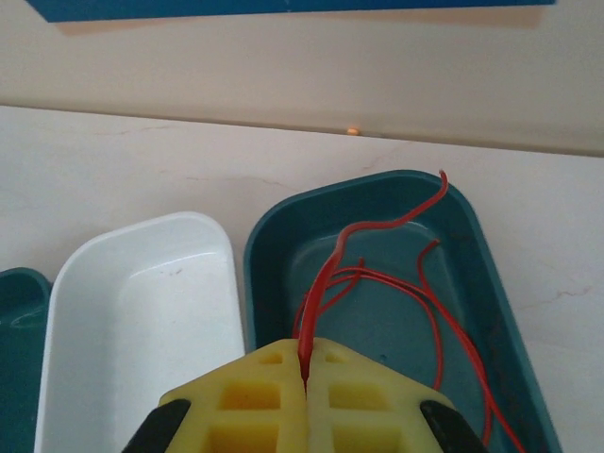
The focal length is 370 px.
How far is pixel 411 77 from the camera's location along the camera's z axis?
11.47 inches

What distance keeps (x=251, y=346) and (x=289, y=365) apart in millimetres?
183

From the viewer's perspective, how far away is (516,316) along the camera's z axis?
0.27m

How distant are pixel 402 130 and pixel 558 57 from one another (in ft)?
0.45

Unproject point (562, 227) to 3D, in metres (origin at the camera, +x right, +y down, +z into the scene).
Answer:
(0.204, 0.001, 0.285)

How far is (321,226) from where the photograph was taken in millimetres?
311

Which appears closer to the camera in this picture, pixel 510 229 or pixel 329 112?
pixel 510 229

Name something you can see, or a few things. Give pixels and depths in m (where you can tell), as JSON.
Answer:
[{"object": "red cable", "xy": [377, 274]}, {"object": "white bin", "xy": [142, 302], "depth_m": 0.353}]

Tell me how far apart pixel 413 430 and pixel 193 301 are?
0.31 meters

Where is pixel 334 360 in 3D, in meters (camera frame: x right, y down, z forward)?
(0.007, 0.029, 0.080)

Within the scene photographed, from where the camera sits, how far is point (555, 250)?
280mm

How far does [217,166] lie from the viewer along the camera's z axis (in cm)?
39.4

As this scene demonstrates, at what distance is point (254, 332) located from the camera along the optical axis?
0.25 metres

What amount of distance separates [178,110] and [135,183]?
99 millimetres

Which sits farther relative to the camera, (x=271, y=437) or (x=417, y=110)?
(x=417, y=110)

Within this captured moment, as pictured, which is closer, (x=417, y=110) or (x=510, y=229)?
(x=510, y=229)

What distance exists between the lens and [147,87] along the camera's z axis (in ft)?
1.33

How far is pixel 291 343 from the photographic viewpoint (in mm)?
87
